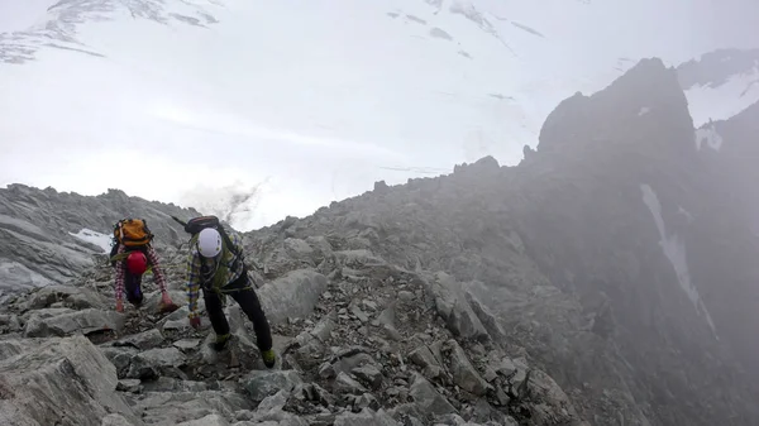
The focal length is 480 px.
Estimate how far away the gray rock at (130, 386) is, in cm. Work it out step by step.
Edges: (117, 384), (142, 386)
Real size ≈ 31.4 cm
Size in the image = sqrt((142 - 117)^2 + (386 - 384)^2) = 25 px
Depth = focal length * real size / size in the image = 480 * 31.4 / 25 = 602.9 cm
